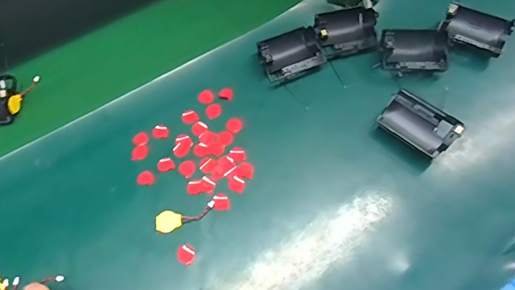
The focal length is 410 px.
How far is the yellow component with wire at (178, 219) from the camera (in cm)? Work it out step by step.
Endpoints: (154, 221), (213, 207)
True size ≈ 5.9 cm
Apparent size = √((213 - 154)² + (221 - 207)²) = 61 px
Distance = focal length × true size / apparent size = 410 × 5.9 / 61 = 39.7 cm
